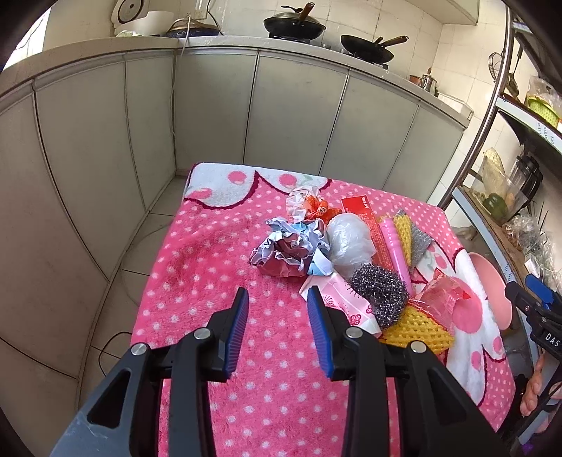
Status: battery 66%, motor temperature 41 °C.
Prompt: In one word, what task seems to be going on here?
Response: Sorting

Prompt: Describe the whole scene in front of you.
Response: I see a kitchen with a table covered by a pink dotted cloth, and a pile of colourful wrappers and other small items on it. Behind the table are pale cabinets and a countertop with dark pans. Black gripper arms with blue fingers reach in from the bottom and the right side.

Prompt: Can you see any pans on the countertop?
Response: Yes, there are dark pans on the countertop at the back.

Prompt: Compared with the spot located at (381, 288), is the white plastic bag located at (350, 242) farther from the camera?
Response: yes

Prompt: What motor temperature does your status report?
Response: My status reports a motor temperature of 41 °C.

